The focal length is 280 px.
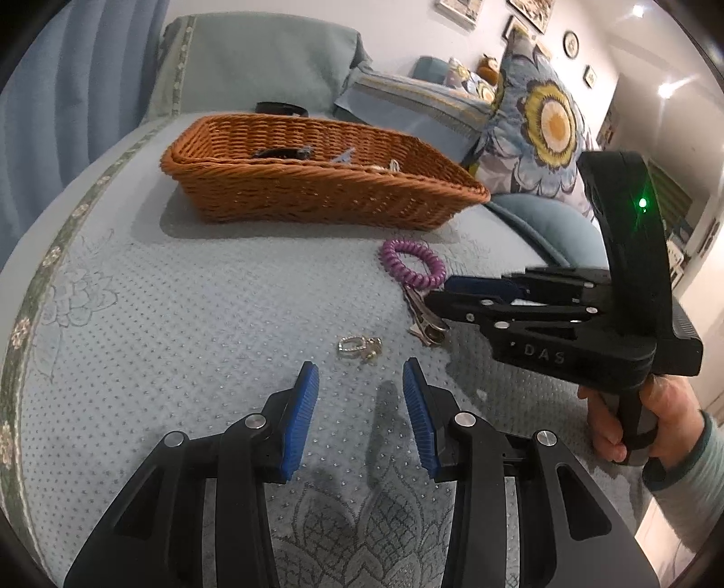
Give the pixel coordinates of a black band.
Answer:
(281,108)

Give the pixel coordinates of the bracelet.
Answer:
(412,265)

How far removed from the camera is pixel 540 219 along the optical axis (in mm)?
402

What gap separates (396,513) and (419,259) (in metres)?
0.189

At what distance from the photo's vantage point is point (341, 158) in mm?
232

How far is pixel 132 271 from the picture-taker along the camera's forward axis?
14.4cm

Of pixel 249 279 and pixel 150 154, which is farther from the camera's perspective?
pixel 150 154

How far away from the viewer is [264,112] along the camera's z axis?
0.745 m

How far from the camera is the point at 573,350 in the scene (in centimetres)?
9.1

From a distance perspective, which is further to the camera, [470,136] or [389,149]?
[470,136]

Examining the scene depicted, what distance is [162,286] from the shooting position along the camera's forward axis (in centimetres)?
14.4

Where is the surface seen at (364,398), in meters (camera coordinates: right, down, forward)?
(0.002, 0.049, 0.132)

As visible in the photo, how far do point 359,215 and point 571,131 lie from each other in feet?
1.728

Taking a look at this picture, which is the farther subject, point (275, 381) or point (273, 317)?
point (273, 317)

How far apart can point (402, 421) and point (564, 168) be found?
0.600m

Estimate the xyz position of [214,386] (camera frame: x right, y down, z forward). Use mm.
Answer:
(-69, 41, 114)

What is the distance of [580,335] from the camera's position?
93 mm

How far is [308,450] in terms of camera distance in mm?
106

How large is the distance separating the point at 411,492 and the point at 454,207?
0.231 metres
